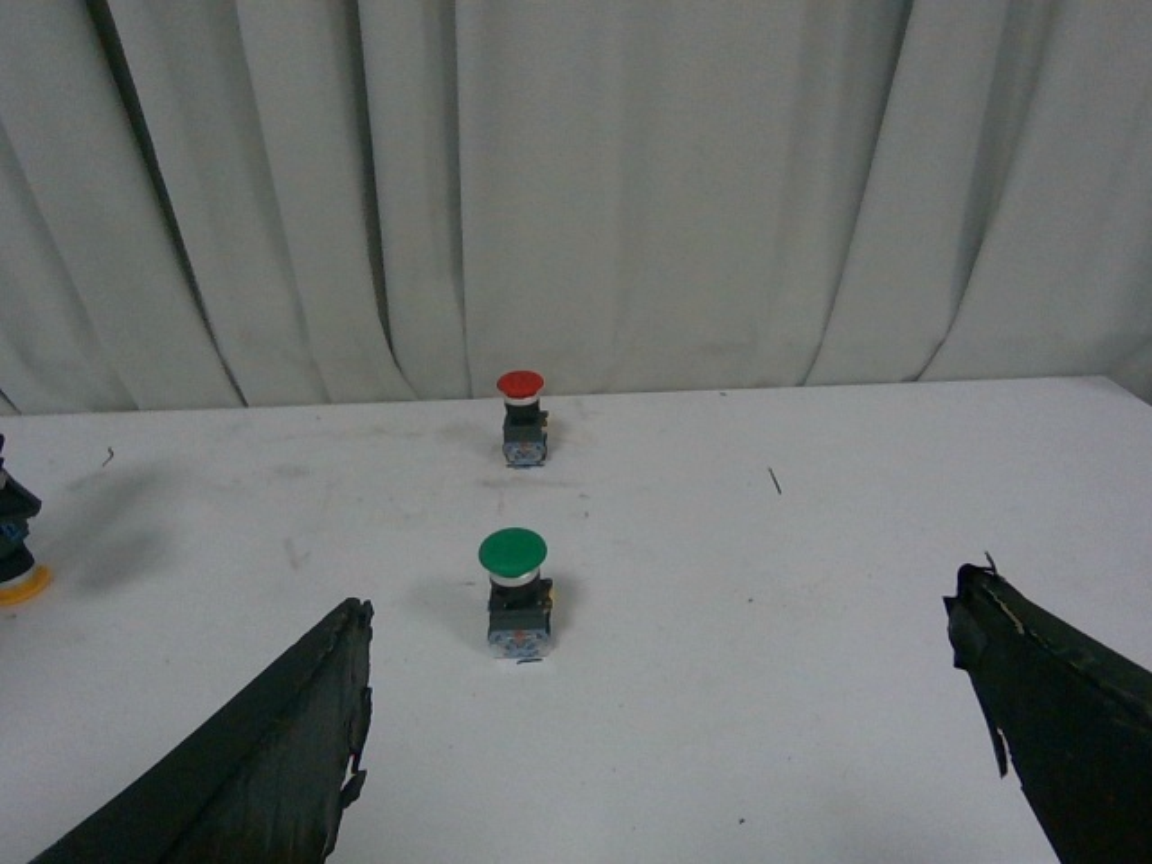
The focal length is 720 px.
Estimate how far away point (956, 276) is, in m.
0.645
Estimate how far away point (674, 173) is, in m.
0.579
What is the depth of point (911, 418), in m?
0.663
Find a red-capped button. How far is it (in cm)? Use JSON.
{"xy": [517, 386], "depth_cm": 57.8}
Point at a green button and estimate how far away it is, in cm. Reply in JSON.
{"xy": [513, 553], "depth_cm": 39.4}
